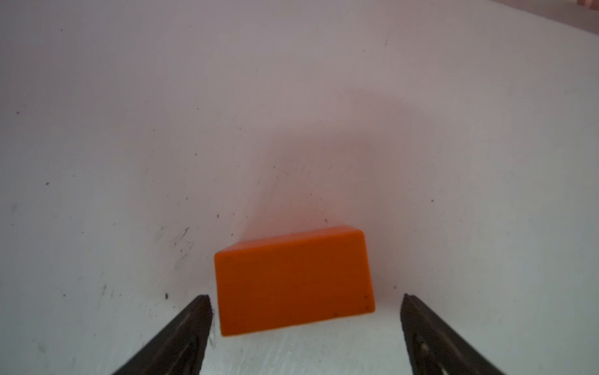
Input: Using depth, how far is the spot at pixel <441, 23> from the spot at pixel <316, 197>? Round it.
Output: About 12 cm.
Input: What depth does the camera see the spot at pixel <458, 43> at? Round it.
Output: About 12 cm.
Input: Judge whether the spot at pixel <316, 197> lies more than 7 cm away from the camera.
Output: Yes.
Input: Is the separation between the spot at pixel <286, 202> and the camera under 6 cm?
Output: No.
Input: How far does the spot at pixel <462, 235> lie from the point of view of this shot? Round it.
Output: About 11 cm.
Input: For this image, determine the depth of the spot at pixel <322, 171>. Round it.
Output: About 12 cm.
